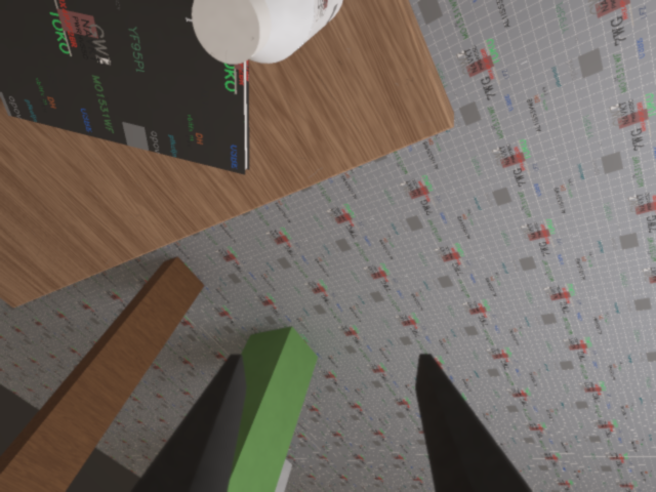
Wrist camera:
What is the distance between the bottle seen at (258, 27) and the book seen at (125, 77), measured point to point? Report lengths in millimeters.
approximately 206 mm

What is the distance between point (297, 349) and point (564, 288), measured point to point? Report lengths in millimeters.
approximately 1223 mm

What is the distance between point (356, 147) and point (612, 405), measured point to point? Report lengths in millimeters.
approximately 2141 mm

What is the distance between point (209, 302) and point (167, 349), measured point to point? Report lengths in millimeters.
approximately 674 mm

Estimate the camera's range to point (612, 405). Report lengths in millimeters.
approximately 1836 mm

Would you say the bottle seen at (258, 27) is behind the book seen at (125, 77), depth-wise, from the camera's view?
no

